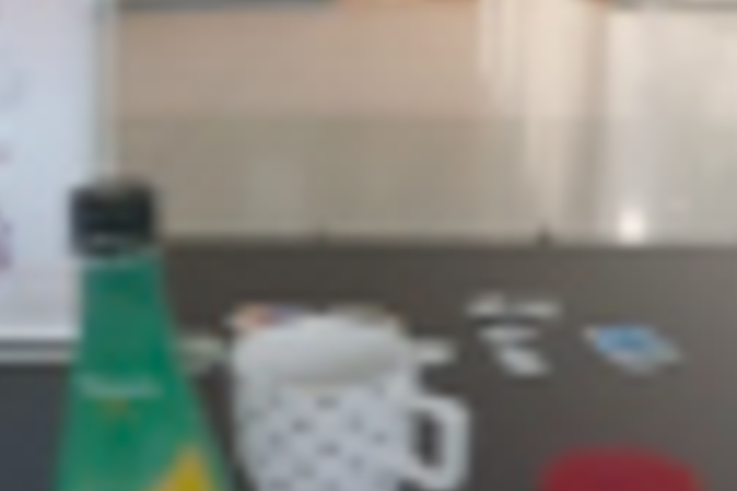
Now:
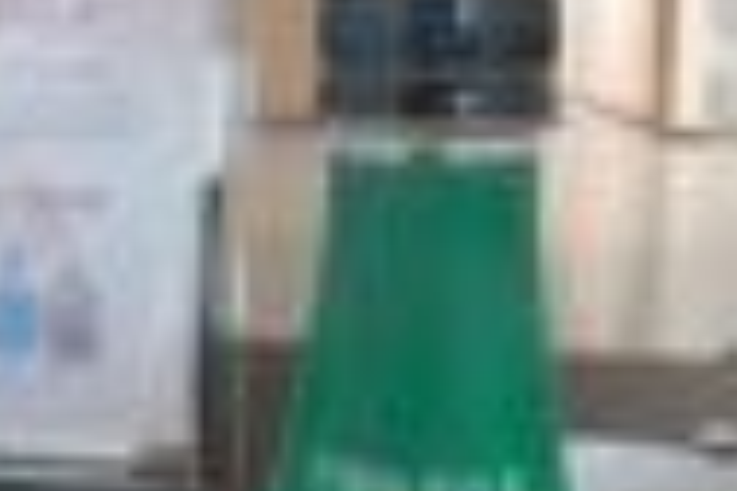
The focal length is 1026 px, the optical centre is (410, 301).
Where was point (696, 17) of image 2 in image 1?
out of view
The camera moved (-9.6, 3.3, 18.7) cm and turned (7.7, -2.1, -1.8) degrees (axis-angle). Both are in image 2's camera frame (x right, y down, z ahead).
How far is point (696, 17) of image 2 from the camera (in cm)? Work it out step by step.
Match in image 1: out of view, so can't triangulate
Depth by eye ≈ 698.7 cm
